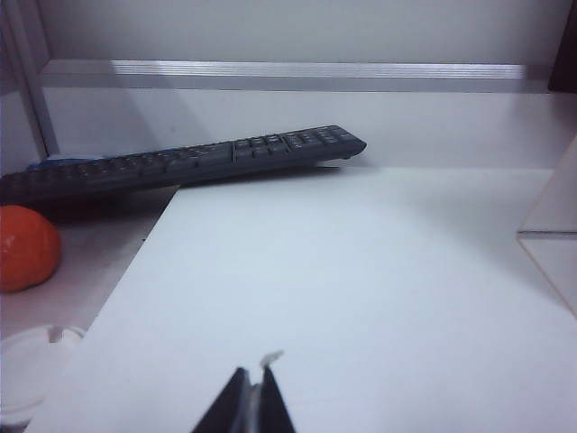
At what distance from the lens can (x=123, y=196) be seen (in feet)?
1.608

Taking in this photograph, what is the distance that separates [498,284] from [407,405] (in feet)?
0.449

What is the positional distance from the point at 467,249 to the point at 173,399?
255 millimetres

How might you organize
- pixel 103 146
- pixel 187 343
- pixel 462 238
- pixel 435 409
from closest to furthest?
pixel 435 409, pixel 187 343, pixel 462 238, pixel 103 146

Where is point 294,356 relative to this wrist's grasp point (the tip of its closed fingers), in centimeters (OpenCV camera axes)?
(0.8, 4.4, 14.8)

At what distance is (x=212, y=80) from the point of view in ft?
1.769

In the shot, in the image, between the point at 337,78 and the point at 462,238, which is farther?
the point at 337,78

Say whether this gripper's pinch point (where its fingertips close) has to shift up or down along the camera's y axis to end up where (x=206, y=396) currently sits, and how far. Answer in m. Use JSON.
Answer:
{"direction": "down", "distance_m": 0.057}

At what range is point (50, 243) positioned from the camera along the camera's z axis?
34.7 centimetres

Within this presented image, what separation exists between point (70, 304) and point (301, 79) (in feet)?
1.231

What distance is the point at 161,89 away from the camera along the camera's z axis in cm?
54.7

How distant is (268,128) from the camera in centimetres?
56.9

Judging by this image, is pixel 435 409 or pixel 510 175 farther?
pixel 510 175

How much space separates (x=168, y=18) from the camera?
532 mm

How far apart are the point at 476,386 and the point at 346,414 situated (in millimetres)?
75

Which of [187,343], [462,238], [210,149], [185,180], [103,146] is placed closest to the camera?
[187,343]

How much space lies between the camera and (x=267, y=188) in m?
0.453

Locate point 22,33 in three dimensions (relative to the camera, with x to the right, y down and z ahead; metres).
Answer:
(-0.334, -0.225, 0.500)

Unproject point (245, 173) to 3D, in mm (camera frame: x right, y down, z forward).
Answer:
(-60, -53, 489)

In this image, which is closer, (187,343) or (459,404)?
(459,404)

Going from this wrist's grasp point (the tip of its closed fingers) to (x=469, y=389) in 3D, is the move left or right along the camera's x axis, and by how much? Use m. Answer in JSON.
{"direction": "right", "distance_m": 0.103}

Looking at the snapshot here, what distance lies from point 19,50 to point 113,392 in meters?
0.484

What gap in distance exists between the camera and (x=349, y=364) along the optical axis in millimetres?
237

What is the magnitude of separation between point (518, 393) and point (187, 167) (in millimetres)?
360

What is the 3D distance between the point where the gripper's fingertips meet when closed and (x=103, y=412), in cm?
15.8

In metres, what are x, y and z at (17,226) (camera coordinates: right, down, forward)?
(-0.224, 0.007, 0.330)

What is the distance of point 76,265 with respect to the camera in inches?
14.44
